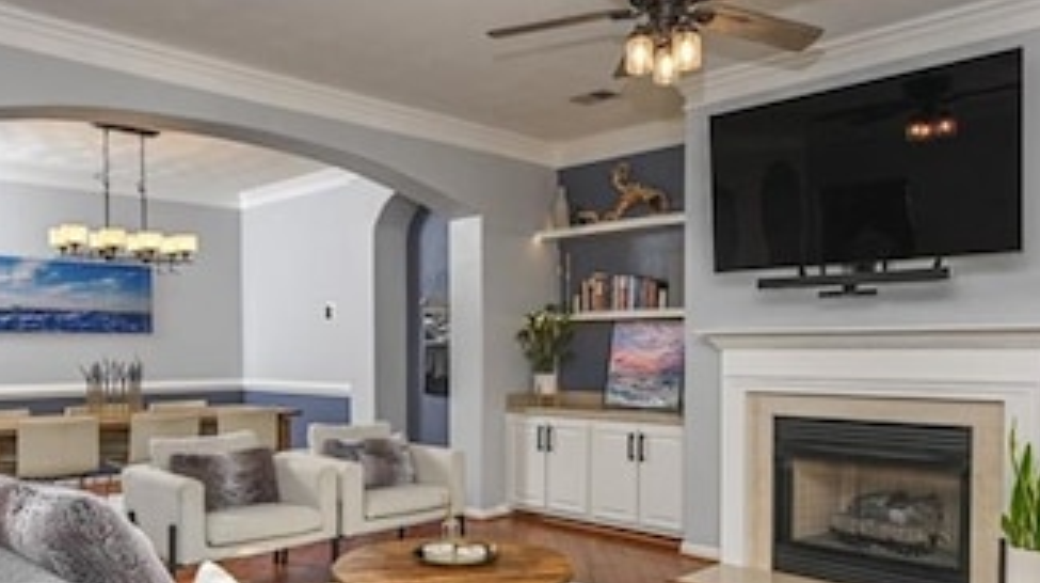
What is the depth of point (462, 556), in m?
3.06
